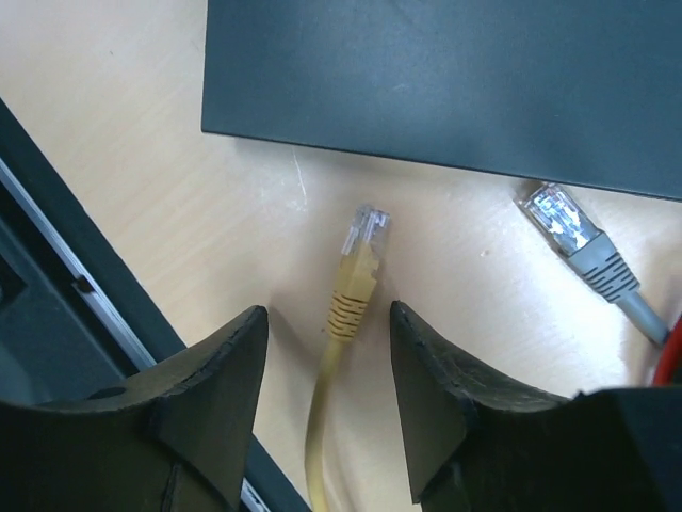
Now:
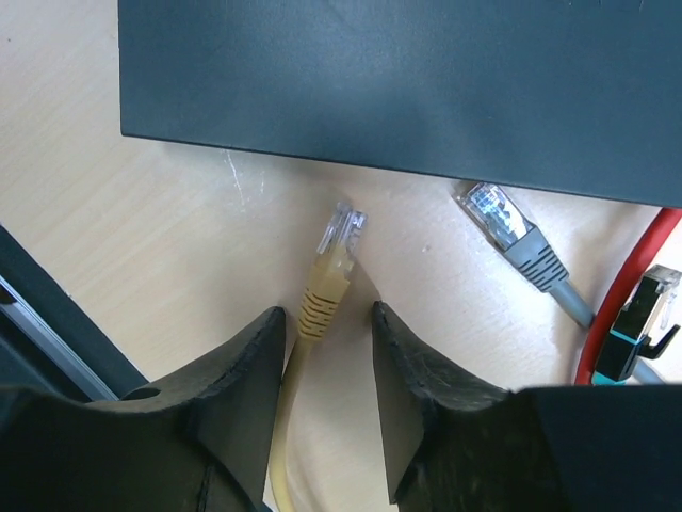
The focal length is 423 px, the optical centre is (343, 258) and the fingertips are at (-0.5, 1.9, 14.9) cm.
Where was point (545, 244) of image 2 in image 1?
[613, 251]
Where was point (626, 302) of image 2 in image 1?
out of view
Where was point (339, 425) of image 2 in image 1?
[381, 433]
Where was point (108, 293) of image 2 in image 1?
[176, 285]
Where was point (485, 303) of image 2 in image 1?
[546, 312]
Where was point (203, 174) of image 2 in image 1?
[270, 173]
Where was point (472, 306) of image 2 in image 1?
[531, 315]
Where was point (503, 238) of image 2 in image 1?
[567, 243]
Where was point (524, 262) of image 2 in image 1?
[590, 270]
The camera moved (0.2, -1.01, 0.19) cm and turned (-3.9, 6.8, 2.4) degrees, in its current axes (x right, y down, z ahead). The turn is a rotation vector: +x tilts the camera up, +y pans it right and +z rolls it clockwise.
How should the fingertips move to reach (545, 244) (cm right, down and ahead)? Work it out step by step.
Same point in image 1: (613, 251)
Lens distortion: small
With the camera's turn undone = (613, 251) rotated by (3.9, -6.8, -2.4) degrees = (547, 214)
Parallax in y = 214 − 244 = -30 px
Pixels from centre = 214 − 258 = -44 px
Depth = (focal length × move down − pixels from centre × move ahead) ÷ parallax = (423 × (-1.01) − (-44) × 0.19) ÷ (-30) = (-427.23 − (-8.36)) ÷ (-30) = -418.87 ÷ (-30) = 14.0 cm
Right of the camera = (x − centre x) × depth ÷ focal length = (545 − 343) × 14.0 ÷ 423 = 6.7 cm
Down from the camera = (y − centre y) × depth ÷ focal length = (244 − 258) × 14.0 ÷ 423 = -0.5 cm
From the fingertips = (right, down, depth) − fingertips = (6.7, -0.5, 14.0) − (-0.5, 1.9, 14.9) = (7.2, -2.4, -0.9) cm
Would closing now pinch that exact spot? no
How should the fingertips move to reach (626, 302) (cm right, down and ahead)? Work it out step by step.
Same point in image 1: out of view, so can't triangulate
Depth ≈ 13.3 cm
Right of the camera = (x − centre x) × depth ÷ focal length = (626 − 343) × 13.3 ÷ 423 = 8.9 cm
Down from the camera = (y − centre y) × depth ÷ focal length = (302 − 258) × 13.3 ÷ 423 = 1.4 cm
From the fingertips = (right, down, depth) − fingertips = (8.9, 1.4, 13.3) − (-0.5, 1.9, 14.9) = (9.4, -0.5, -1.6) cm
Would closing now pinch that exact spot? no
